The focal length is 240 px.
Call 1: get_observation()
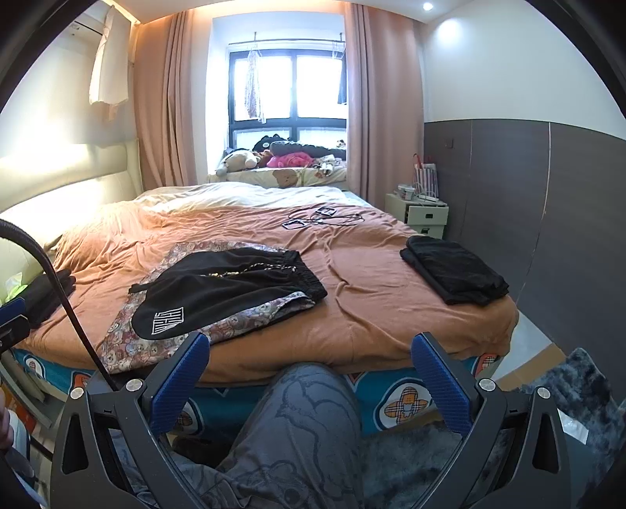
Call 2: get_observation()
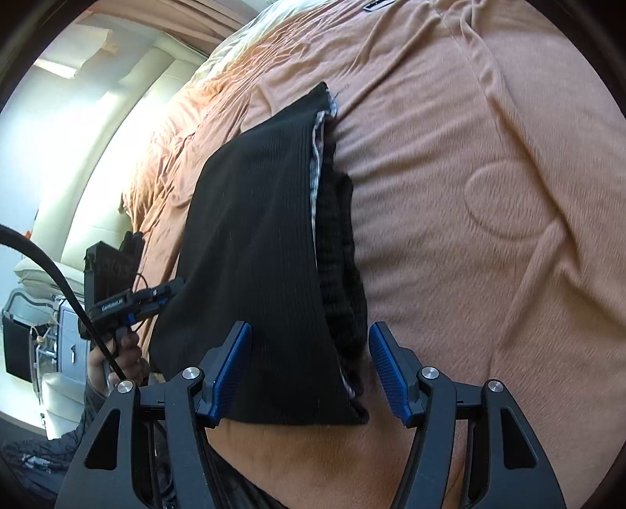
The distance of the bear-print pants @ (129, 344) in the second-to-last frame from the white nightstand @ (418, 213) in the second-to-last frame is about 1.82 meters.
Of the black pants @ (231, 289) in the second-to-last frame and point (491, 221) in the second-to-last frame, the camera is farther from point (491, 221) in the second-to-last frame.
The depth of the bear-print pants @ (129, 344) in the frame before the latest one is 0.34 meters.
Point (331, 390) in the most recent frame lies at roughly 0.11 meters from the camera.
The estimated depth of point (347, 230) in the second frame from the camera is 0.16 meters.
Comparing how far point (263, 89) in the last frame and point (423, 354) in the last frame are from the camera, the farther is point (263, 89) in the last frame.
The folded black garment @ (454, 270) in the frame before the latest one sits 0.48 meters from the camera.
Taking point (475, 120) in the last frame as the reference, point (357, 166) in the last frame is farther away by 0.06 meters.
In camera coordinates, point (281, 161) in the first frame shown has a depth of 1.90 meters.
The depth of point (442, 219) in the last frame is 0.13 meters.
